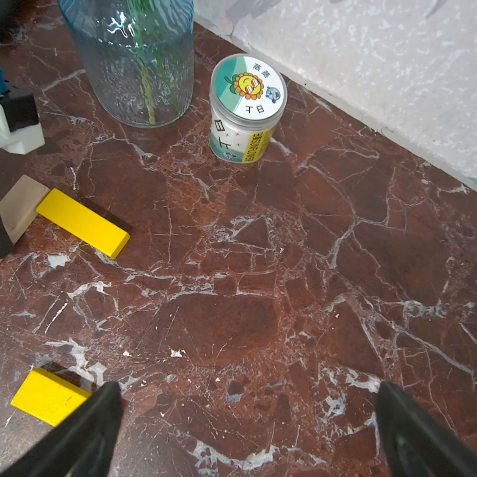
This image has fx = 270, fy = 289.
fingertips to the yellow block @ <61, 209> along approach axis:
8.1 inches
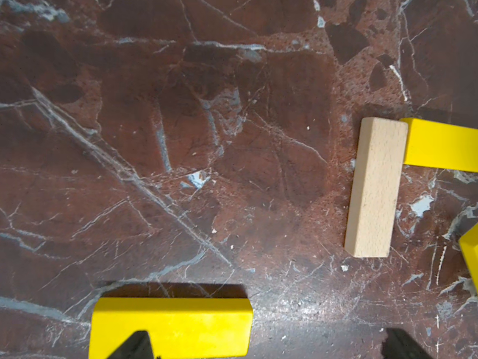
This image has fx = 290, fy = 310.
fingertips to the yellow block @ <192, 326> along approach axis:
2.1 inches
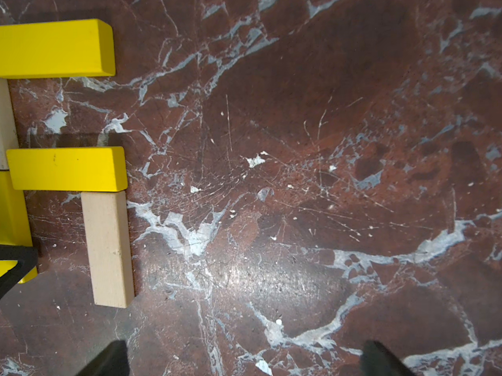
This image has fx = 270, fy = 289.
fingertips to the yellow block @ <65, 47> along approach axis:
5.4 inches
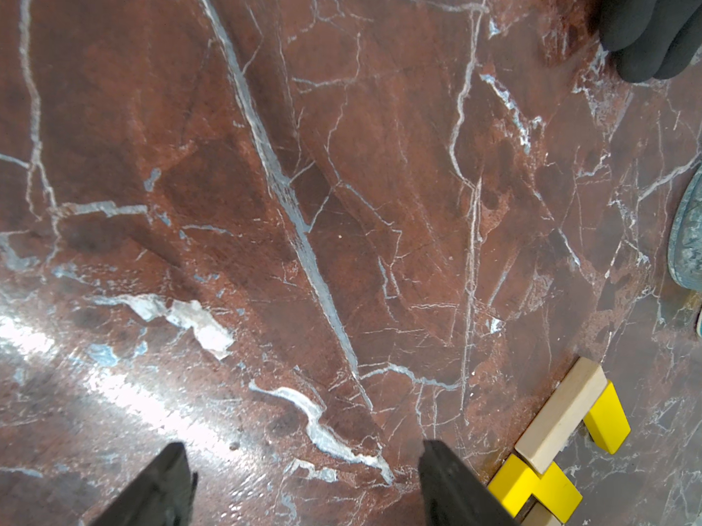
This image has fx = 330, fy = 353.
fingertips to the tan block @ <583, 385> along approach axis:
5.1 inches
